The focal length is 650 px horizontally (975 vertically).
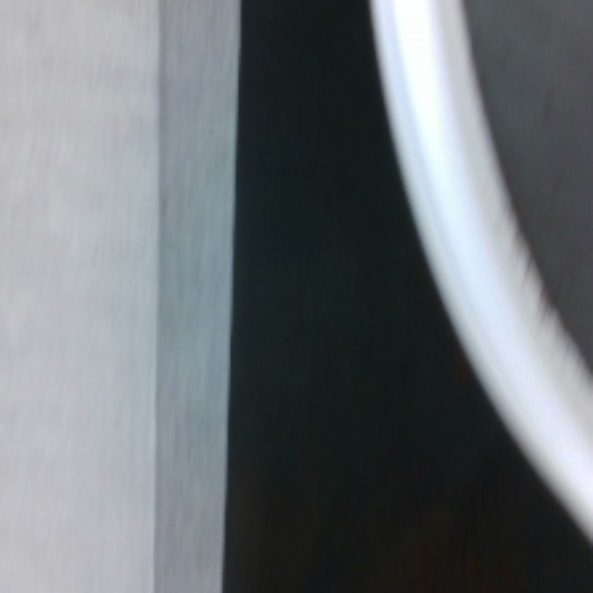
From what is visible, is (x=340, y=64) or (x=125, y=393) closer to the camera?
(x=340, y=64)

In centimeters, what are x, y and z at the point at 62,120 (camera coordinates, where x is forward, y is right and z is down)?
(34.8, -12.9, -6.2)

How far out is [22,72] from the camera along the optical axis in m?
0.347

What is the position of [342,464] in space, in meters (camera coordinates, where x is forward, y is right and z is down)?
(0.356, 0.020, 0.061)

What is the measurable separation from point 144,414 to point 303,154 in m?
0.135

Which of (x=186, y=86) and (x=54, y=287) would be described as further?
(x=54, y=287)

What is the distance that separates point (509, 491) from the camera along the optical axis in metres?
0.346

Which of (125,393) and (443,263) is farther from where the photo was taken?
(125,393)

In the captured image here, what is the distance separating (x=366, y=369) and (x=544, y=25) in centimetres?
21.2

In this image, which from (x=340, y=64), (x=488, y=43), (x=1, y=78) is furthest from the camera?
(x=1, y=78)

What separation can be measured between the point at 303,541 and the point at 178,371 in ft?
0.310

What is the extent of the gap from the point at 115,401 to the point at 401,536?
168mm

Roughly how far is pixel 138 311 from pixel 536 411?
0.248 m

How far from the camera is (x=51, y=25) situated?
34.1cm

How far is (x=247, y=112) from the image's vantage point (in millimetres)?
332

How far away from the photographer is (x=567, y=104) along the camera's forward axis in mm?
149

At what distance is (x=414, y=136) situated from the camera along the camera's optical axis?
15.5 cm

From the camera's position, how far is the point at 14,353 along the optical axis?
0.374 metres

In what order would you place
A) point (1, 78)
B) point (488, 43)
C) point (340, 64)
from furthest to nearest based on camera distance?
1. point (1, 78)
2. point (340, 64)
3. point (488, 43)

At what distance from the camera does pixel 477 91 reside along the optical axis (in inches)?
5.88

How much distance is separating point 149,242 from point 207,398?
6.5 cm

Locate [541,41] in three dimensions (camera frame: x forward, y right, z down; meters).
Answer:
(0.145, 0.052, -0.038)

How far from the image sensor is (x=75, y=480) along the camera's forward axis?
1.256 ft
